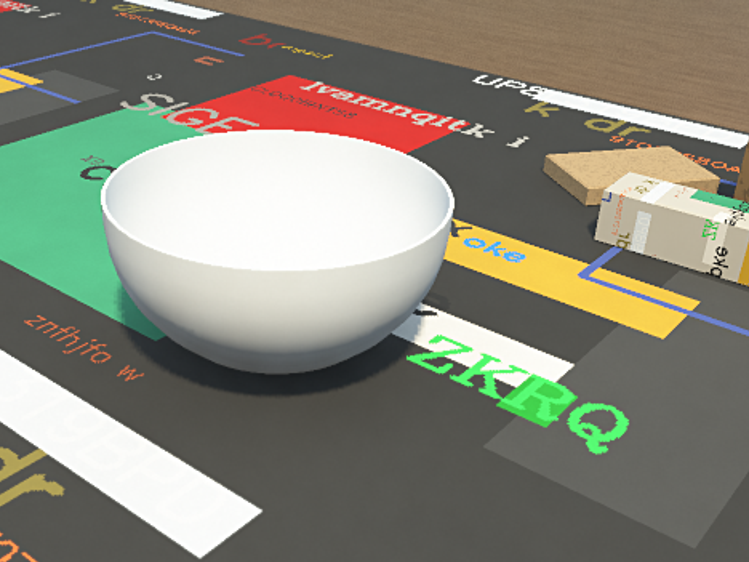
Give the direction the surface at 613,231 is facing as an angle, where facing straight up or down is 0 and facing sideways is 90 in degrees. About 90°
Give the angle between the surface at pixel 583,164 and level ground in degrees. About 0°
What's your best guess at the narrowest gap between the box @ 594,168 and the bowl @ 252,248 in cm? About 12.6cm
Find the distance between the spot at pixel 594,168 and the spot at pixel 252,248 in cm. About 17.9cm
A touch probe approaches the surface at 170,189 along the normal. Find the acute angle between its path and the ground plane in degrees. About 12°
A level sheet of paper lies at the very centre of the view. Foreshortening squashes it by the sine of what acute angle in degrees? About 28°
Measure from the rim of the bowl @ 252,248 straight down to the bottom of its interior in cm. About 4.9cm
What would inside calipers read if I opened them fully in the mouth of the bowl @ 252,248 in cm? About 10.4cm
